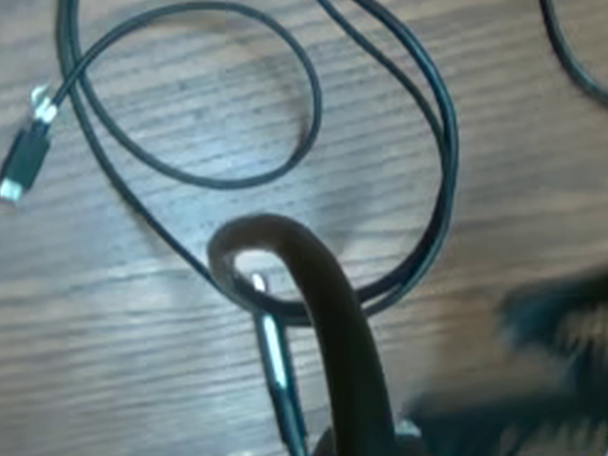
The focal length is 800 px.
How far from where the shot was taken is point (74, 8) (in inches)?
13.18

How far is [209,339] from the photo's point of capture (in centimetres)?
33.1

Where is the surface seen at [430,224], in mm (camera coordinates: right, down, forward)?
(58, -2, 362)

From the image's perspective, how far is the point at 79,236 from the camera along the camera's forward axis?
1.063 ft

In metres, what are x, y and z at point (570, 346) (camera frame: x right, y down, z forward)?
(0.102, 0.046, 0.300)

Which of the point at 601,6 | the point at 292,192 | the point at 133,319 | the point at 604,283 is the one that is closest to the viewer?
the point at 604,283

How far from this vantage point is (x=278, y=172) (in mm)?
348

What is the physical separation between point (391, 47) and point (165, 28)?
4.06 inches

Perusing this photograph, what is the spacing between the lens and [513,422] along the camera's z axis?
8.47 inches

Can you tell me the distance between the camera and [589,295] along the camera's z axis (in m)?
0.29

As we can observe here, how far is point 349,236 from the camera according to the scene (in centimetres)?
35.2

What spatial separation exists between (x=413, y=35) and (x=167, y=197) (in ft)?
0.45

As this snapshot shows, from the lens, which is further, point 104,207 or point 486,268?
point 486,268

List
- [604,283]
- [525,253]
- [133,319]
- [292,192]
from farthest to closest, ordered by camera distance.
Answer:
[525,253] > [292,192] > [133,319] > [604,283]

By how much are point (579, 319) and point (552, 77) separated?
0.483ft

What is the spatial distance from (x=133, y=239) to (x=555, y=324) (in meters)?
0.17

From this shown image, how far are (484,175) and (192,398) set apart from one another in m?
0.17

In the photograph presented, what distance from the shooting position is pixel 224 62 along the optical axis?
0.35 m

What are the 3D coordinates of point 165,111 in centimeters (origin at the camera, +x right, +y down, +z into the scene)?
(-5.7, -4.9, 33.9)

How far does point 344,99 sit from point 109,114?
10.2cm

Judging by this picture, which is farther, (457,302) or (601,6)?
(601,6)

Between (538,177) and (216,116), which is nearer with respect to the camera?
(216,116)

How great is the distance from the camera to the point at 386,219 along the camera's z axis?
1.173ft
